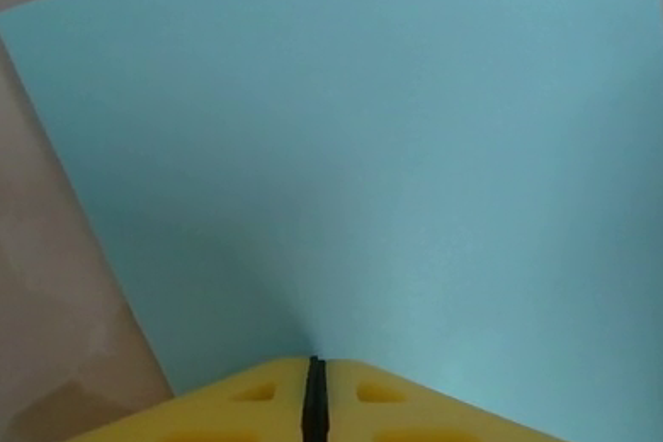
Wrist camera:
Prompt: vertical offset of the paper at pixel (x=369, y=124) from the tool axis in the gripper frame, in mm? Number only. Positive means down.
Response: -33

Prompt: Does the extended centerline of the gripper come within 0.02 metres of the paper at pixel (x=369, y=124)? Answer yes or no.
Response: No

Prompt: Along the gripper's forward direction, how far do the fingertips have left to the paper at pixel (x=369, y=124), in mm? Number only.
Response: 17

